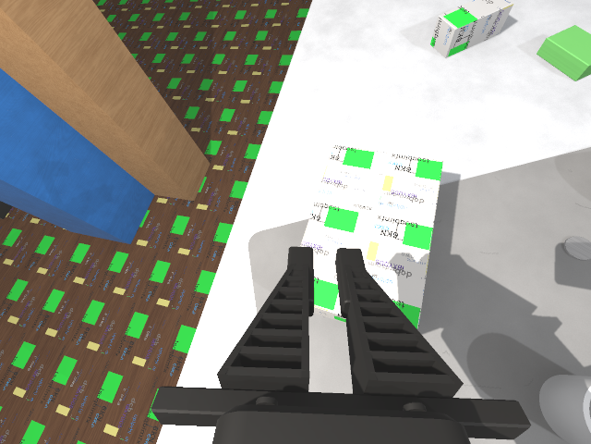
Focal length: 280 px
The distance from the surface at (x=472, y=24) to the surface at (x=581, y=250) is 0.268 meters.
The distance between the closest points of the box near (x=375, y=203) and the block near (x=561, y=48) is 0.215 meters.
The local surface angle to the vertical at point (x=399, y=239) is 90°.
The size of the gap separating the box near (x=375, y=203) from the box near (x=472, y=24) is 0.196 meters.
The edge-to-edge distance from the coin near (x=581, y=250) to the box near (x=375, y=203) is 0.112 meters.
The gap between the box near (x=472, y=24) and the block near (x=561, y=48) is 0.052 meters.
